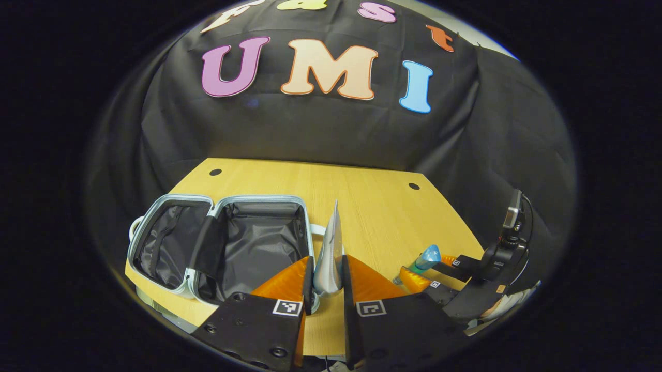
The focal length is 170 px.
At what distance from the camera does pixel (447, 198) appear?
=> about 70.4 cm
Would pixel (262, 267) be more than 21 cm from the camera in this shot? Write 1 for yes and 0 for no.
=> 1
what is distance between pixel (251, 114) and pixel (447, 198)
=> about 99.3 cm
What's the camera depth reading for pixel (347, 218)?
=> about 44.8 cm
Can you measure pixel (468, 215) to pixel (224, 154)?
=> about 130.6 cm
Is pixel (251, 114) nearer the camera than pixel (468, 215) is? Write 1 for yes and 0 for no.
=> 1
